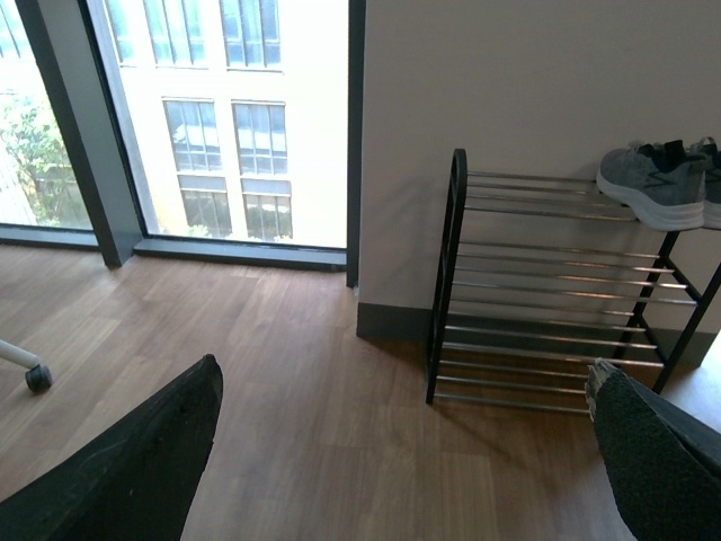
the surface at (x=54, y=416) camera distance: 94cm.
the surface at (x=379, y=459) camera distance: 85cm.
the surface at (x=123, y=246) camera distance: 154cm.
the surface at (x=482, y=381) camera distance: 98cm.
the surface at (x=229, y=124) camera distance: 142cm.
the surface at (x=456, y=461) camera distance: 84cm.
